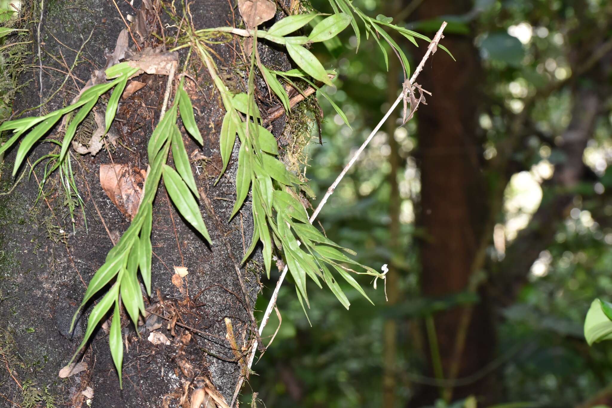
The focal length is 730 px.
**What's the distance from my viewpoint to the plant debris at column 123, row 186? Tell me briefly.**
Depth: 61 centimeters.

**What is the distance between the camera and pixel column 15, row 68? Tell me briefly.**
I'd say 65 centimeters.

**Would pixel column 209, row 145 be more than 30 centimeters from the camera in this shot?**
yep

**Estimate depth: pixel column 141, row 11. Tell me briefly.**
About 60 centimeters from the camera.

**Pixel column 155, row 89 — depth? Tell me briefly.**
Around 60 centimeters.

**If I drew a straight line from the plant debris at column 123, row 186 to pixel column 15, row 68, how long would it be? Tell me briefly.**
I'd say 15 centimeters.

